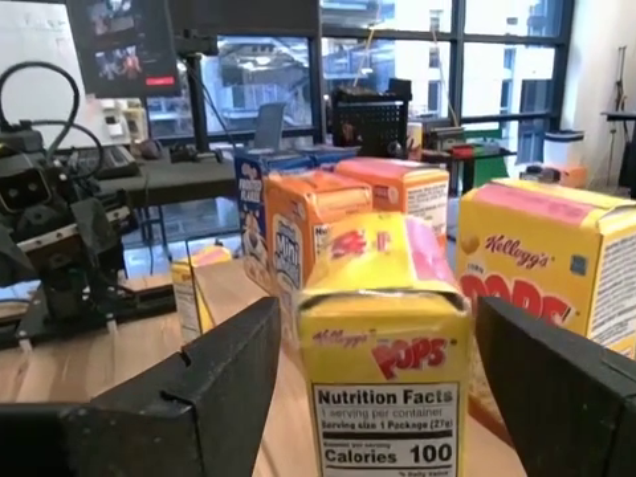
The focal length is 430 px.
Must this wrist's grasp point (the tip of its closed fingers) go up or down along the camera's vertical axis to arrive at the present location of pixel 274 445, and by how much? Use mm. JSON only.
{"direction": "down", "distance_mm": 88}

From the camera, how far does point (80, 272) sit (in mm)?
641

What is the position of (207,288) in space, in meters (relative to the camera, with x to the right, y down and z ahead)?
(-0.106, 0.048, 0.420)

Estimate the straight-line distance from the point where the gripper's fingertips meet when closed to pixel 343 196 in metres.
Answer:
0.132

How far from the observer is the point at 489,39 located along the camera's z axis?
3.967 meters

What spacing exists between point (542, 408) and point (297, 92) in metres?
3.839

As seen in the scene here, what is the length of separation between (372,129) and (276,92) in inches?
57.59

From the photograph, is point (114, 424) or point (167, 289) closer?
point (114, 424)

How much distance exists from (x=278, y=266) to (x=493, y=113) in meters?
4.465

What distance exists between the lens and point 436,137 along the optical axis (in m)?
2.857

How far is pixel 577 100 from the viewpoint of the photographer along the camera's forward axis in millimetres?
4017

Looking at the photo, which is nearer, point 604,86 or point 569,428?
point 569,428

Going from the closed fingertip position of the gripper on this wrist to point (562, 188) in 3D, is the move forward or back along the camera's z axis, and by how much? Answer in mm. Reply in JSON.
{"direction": "forward", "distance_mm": 76}

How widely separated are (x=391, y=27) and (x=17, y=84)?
281.9 centimetres

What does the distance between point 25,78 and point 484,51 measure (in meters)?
3.698

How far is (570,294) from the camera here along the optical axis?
0.162m

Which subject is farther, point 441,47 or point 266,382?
point 441,47

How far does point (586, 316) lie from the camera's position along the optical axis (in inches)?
6.24

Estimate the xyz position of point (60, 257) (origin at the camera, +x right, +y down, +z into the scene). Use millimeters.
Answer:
(-283, 21, 486)

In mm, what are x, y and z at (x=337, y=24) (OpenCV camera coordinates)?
(165, -1792, 3578)

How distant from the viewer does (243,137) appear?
3635 mm

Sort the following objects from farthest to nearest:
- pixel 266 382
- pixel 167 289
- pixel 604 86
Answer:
pixel 604 86 → pixel 167 289 → pixel 266 382

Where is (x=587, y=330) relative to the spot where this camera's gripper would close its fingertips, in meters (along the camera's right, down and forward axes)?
(0.088, 0.017, 0.052)

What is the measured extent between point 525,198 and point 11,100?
328.8 centimetres

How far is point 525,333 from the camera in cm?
7.9

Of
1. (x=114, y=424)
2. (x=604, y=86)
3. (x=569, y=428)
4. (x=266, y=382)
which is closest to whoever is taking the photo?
(x=114, y=424)

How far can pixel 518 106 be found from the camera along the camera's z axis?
4242 mm
